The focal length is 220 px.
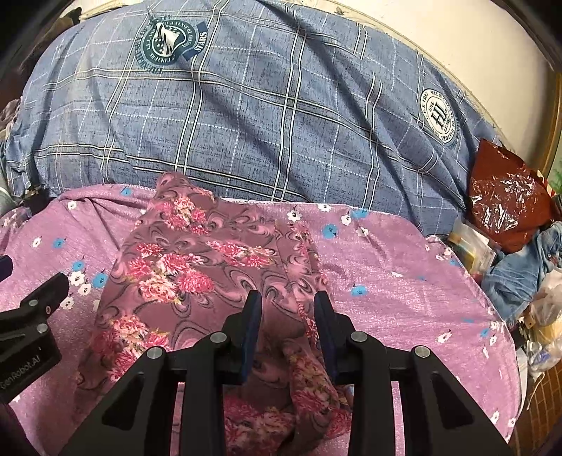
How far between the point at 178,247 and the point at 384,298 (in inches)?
9.12

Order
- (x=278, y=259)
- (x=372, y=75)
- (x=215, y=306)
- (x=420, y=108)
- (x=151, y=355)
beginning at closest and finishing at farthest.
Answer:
(x=151, y=355) → (x=215, y=306) → (x=278, y=259) → (x=372, y=75) → (x=420, y=108)

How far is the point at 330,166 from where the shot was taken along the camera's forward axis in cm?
30.6

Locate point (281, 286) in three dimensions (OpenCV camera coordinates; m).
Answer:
(-0.003, 0.039, 0.180)

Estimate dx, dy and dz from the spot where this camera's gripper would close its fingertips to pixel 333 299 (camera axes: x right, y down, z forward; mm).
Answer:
(51, 28, 93)

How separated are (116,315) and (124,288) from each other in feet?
0.077

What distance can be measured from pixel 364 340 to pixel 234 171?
273mm

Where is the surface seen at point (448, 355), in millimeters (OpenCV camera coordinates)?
(203, 143, 181)

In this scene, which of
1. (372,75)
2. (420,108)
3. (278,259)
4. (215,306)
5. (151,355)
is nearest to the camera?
(151,355)

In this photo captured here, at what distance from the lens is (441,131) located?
1.062 feet

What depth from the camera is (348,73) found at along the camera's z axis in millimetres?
247

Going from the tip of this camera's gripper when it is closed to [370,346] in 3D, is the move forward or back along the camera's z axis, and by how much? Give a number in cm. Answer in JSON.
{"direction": "back", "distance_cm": 6.0}

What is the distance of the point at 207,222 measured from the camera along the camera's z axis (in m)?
0.243

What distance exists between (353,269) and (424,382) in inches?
8.50

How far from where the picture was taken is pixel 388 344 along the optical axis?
19.1 cm

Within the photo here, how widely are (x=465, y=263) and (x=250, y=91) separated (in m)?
0.527

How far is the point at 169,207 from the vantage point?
0.717ft

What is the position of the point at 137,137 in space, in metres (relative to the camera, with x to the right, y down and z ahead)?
(-0.218, -0.152, 0.238)

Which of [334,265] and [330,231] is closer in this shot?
[334,265]

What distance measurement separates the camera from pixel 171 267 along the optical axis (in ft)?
0.509

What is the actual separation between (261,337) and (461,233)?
484 mm

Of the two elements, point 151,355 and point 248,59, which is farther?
point 248,59

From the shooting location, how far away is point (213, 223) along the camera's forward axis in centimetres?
24.6

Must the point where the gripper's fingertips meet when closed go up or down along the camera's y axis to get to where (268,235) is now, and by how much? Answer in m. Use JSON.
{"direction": "up", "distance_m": 0.042}

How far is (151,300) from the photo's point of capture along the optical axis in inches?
5.12

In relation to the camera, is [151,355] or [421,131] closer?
[151,355]

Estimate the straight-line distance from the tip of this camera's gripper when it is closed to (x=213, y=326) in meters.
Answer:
0.056
